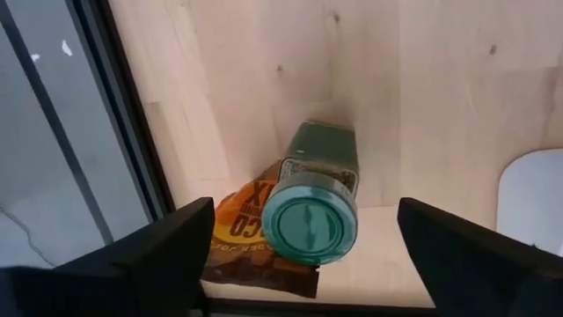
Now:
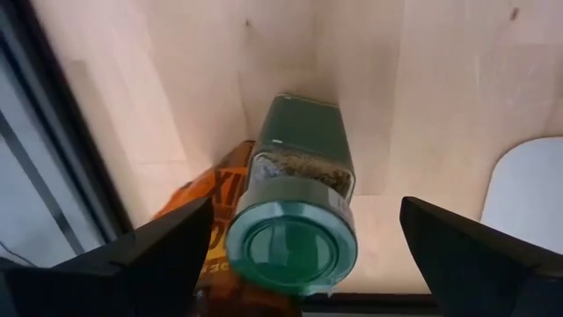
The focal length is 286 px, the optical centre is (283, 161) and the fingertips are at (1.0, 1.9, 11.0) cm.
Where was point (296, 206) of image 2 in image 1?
[311, 189]
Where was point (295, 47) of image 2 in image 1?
[316, 84]
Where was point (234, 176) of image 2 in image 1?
[269, 186]
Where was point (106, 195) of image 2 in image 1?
[166, 204]
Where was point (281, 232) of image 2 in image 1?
[301, 210]
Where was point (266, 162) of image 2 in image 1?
[291, 165]
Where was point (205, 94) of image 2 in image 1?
[247, 123]
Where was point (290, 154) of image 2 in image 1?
[309, 159]
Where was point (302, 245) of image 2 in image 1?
[316, 220]
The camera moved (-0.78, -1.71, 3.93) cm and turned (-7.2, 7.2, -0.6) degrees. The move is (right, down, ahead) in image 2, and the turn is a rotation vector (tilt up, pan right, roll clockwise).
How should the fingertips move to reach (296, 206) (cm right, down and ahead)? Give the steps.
Match in image 1: (311, 189)
Lens distortion: small
Corrected for the turn = (311, 189) rotated by (7.2, -7.2, 0.6) degrees = (275, 153)
Parallax in y = 153 − 206 = -53 px
Pixels from centre = 153 − 161 = -8 px
Depth = (focal length × move down − pixels from centre × move ahead) ÷ parallax = (286 × (-1.71) − (-8) × 3.93) ÷ (-53) = (-489.06 − (-31.44)) ÷ (-53) = -457.62 ÷ (-53) = 8.6 cm
Right of the camera = (x − centre x) × depth ÷ focal length = (296 − 283) × 8.6 ÷ 286 = 0.4 cm
Down from the camera = (y − centre y) × depth ÷ focal length = (206 − 161) × 8.6 ÷ 286 = 1.4 cm
Offset = (right, down, depth) − fingertips = (0.4, 1.4, 8.6) − (1.0, 1.9, 11.0) = (-0.6, -0.5, -2.4) cm
If I closed now, would that point be between the fingertips? maybe
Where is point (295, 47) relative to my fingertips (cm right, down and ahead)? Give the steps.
Match in image 1: (316, 84)
Lens distortion: small
Corrected for the turn = (316, 84) rotated by (7.2, -7.2, 0.6) degrees = (282, 45)
Parallax in x = 282 − 295 = -13 px
Pixels from centre = 282 − 283 = -1 px
Depth = (focal length × move right − pixels from centre × move ahead) ÷ parallax = (286 × (-0.78) − (-1) × 3.93) ÷ (-13) = (-223.08 − (-3.93)) ÷ (-13) = -219.15 ÷ (-13) = 16.9 cm
Right of the camera = (x − centre x) × depth ÷ focal length = (295 − 283) × 16.9 ÷ 286 = 0.7 cm
Down from the camera = (y − centre y) × depth ÷ focal length = (47 − 161) × 16.9 ÷ 286 = -6.7 cm
Offset = (right, down, depth) − fingertips = (0.7, -6.7, 16.9) − (1.0, 1.9, 11.0) = (-0.3, -8.6, 5.9) cm
If I closed now, would that point be between the fingertips? no
